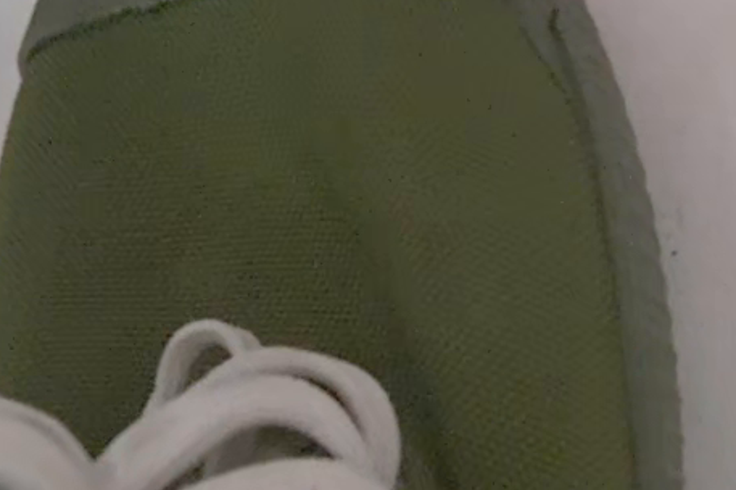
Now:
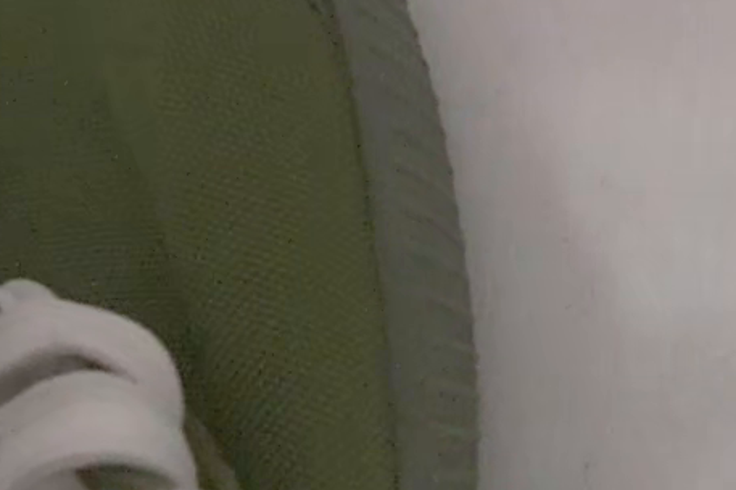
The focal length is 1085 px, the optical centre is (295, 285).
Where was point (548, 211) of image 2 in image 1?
out of view
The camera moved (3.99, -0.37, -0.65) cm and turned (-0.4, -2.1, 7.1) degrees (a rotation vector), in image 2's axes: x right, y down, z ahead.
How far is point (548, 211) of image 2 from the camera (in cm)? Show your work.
In image 1: out of view, so can't triangulate
Depth by eye ≈ 14.1 cm
